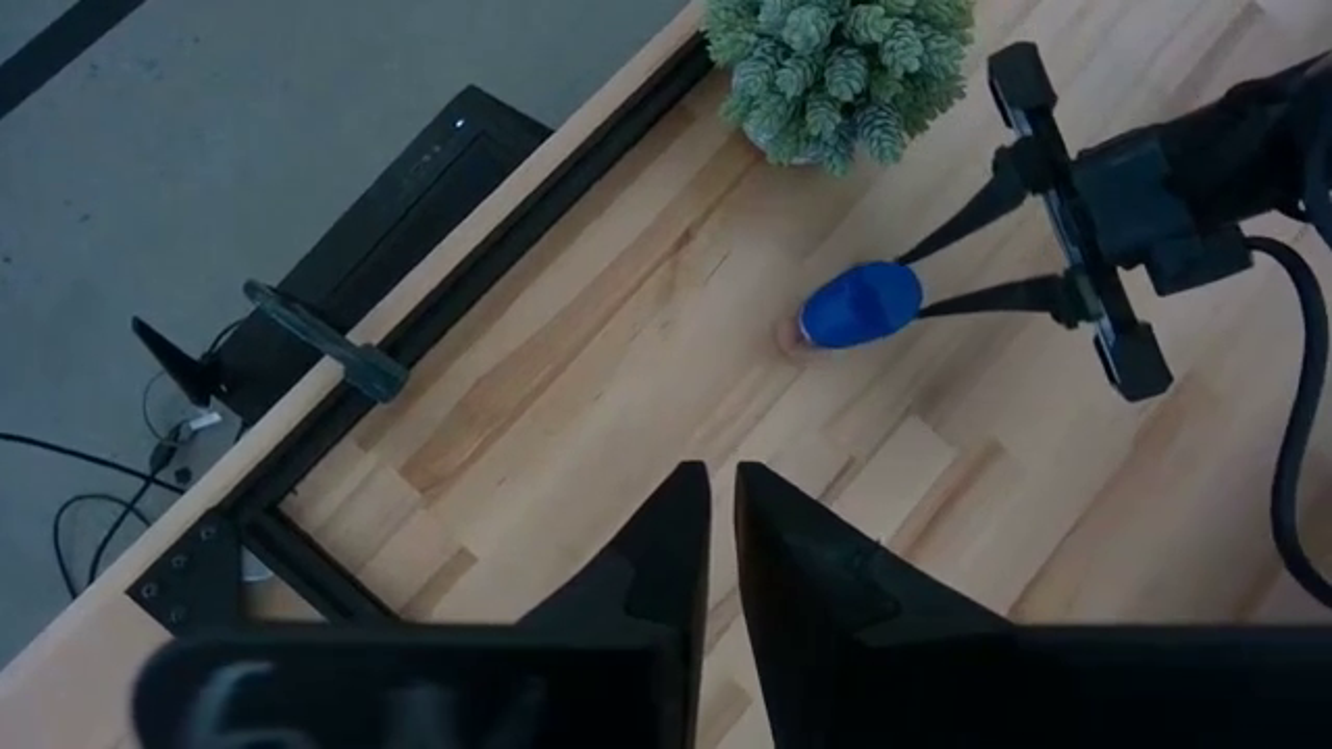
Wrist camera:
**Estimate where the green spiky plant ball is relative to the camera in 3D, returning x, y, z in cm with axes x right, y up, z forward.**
(8.5, 15.2, 32.8)

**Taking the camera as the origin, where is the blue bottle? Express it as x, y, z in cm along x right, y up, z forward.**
(10.2, 3.8, 35.8)

